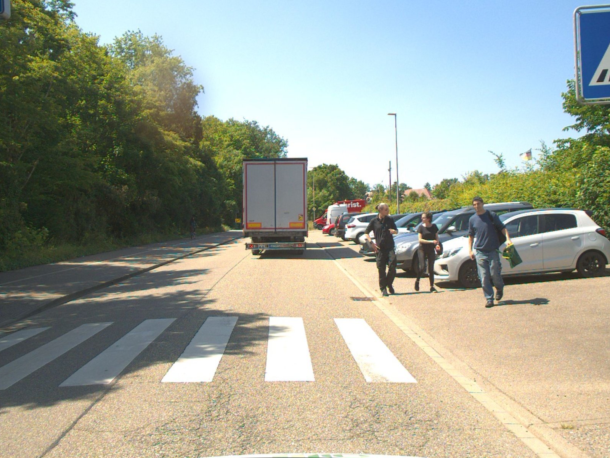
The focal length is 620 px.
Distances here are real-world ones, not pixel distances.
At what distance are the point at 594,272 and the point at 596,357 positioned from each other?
7118 mm

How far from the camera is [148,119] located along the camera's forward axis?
147 feet

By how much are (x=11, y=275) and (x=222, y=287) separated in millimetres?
8181

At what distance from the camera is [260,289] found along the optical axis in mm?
13745

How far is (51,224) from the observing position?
26.7 metres

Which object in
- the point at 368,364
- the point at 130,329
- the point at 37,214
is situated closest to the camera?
the point at 368,364

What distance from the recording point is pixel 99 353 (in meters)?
7.25

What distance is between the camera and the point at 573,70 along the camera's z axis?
5.54m

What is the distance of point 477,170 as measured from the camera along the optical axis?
30564 mm

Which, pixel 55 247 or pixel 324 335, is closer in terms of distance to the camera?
pixel 324 335

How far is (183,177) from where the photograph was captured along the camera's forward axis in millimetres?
53516

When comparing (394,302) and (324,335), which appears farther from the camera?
(394,302)

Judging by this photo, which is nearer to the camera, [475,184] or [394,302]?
[394,302]

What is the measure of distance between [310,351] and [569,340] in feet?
10.2

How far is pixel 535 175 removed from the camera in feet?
74.8

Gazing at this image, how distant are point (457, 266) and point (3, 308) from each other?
9.25m

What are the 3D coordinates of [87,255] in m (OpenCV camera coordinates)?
(-9.96, 1.14, 27.89)

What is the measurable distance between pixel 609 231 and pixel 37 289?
42.1ft

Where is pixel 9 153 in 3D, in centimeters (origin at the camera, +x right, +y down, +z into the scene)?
(-1246, -304, 2560)

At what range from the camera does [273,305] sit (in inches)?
440

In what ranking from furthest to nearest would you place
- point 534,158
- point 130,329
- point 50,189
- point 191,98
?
point 191,98, point 50,189, point 534,158, point 130,329

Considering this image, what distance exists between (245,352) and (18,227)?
19.5m

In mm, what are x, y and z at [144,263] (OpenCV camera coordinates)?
(-6182, 1245, 23521)
